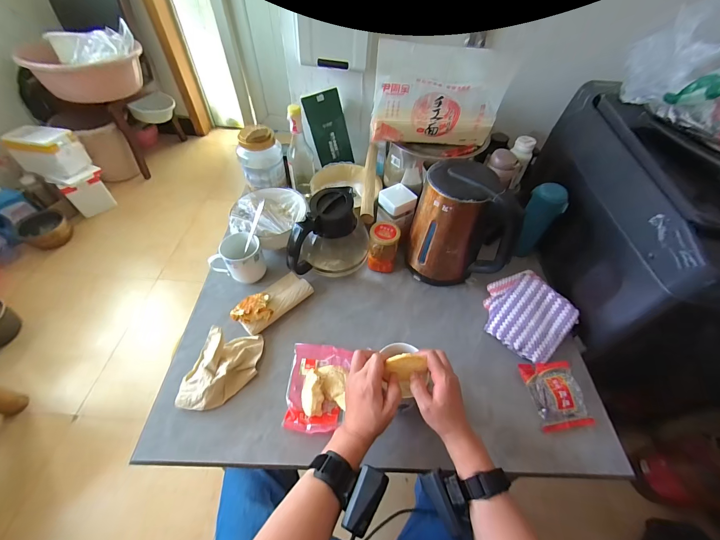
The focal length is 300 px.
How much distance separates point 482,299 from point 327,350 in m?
0.35

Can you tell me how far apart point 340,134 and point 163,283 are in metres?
1.10

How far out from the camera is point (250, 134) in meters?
0.70

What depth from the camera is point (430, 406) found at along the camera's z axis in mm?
415

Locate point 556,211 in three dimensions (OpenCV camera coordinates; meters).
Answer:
(0.398, -0.119, 0.615)

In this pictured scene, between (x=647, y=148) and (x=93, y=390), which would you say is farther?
(x=93, y=390)

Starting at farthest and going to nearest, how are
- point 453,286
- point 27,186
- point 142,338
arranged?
point 27,186 > point 142,338 > point 453,286

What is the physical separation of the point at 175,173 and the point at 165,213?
0.44 meters

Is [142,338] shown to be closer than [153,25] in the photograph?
Yes

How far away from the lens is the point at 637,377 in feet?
3.15

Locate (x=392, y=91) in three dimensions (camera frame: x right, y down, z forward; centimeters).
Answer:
(6.0, -33.0, 55.8)

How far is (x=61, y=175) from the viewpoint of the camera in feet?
4.91

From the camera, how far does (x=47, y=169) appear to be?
5.074ft

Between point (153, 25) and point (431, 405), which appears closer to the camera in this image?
point (431, 405)

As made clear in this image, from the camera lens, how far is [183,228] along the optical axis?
158.8 centimetres

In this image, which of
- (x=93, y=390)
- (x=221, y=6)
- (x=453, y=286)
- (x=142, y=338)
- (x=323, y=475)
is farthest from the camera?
(x=221, y=6)

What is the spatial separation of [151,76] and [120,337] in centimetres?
154.3

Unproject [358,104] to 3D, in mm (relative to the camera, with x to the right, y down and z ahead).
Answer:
(-3, -464, 853)

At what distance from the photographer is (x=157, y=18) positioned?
1737mm

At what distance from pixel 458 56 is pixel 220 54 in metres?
2.15

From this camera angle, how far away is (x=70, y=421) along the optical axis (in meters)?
1.00

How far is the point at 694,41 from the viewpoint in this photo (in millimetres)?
484

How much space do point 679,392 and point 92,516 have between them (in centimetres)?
172.2
